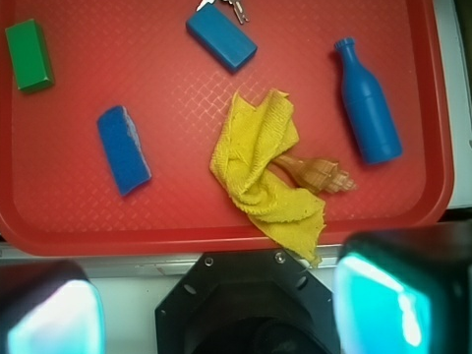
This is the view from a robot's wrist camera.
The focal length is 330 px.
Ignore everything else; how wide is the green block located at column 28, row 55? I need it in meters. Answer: 0.032 m
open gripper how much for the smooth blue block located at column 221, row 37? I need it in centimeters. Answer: 3.3 cm
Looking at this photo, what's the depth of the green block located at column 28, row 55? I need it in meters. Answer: 0.277 m
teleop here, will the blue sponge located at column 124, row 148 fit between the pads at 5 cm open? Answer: yep
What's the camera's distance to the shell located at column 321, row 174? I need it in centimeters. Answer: 26.3 cm
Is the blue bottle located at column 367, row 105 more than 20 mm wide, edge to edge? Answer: yep
